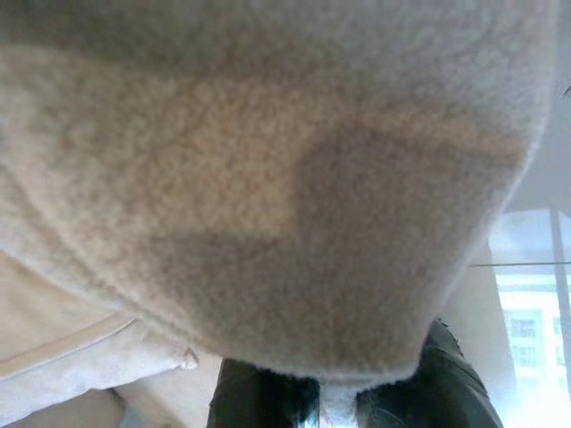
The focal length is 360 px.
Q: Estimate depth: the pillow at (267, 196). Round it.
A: 5 centimeters
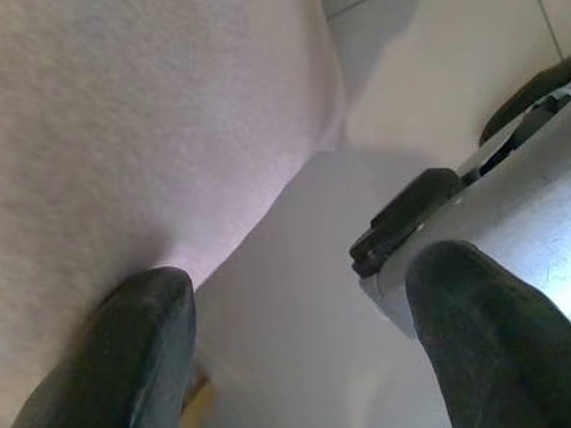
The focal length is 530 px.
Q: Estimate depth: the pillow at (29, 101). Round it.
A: 8 centimeters
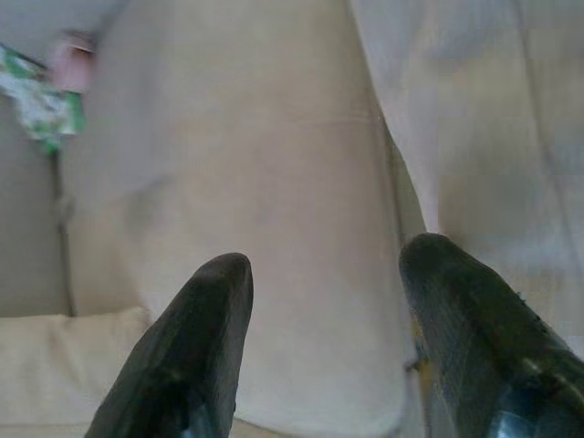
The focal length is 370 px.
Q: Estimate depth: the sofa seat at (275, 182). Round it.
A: 34 centimeters
